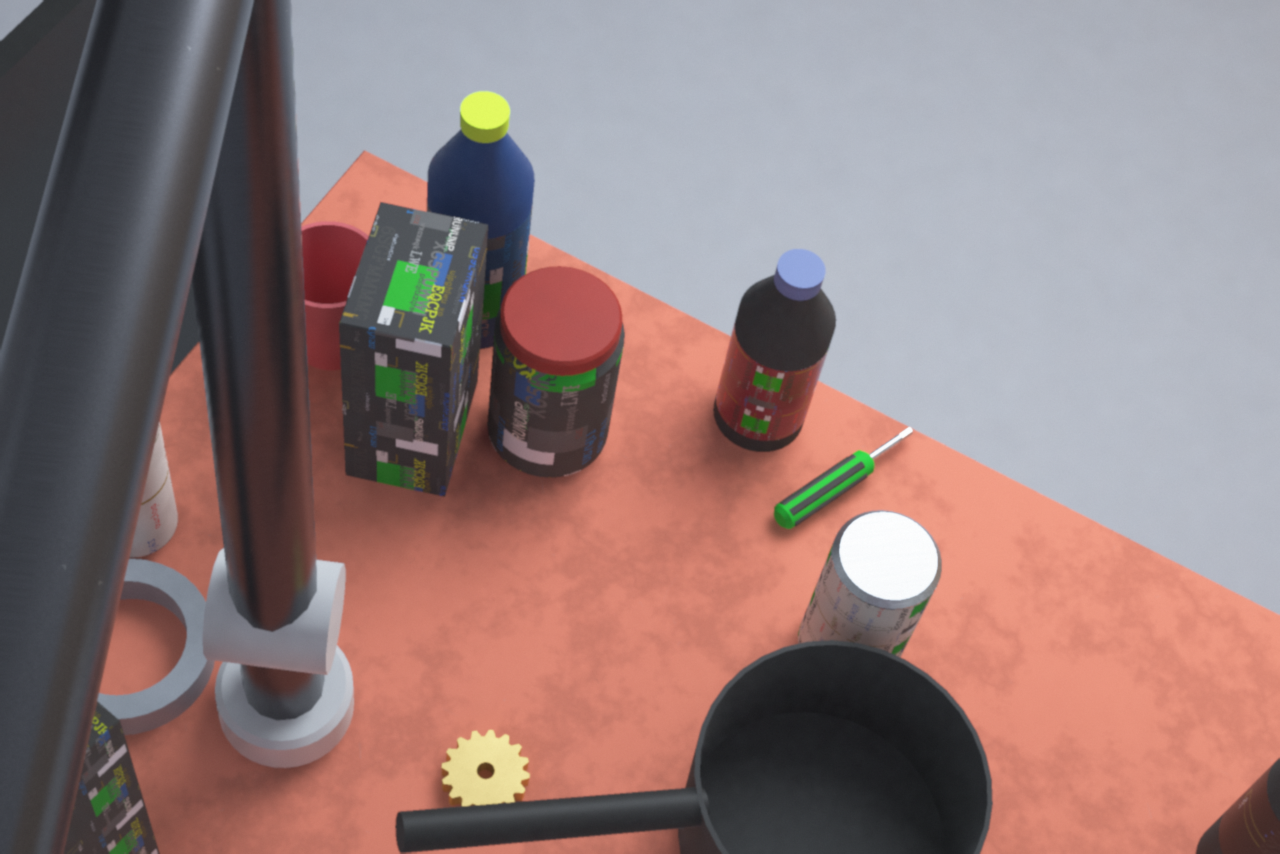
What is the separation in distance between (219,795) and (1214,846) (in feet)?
1.946

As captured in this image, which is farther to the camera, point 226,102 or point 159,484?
point 159,484

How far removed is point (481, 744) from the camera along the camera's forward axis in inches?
45.32

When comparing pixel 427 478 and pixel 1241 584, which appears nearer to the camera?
pixel 427 478

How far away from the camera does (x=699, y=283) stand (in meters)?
2.206

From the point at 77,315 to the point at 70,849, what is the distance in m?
0.513

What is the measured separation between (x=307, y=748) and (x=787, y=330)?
38.6 cm

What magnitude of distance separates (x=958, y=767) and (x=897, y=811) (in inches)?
2.36

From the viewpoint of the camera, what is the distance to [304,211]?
2.200 meters

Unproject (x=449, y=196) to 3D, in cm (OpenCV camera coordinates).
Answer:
(-11.9, -14.4, 119.5)

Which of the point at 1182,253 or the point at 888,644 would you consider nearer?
the point at 888,644

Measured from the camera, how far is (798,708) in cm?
118.9

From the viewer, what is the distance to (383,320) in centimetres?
111.3

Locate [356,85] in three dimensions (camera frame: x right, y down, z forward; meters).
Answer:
(-0.342, -0.412, 2.310)

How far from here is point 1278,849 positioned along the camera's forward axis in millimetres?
1083

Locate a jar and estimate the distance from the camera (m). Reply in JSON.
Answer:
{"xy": [554, 371], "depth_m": 1.164}

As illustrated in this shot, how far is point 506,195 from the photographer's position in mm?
1195

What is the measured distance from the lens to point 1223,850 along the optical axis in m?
1.134

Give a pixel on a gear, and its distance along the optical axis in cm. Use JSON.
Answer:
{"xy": [479, 760], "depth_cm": 114.5}
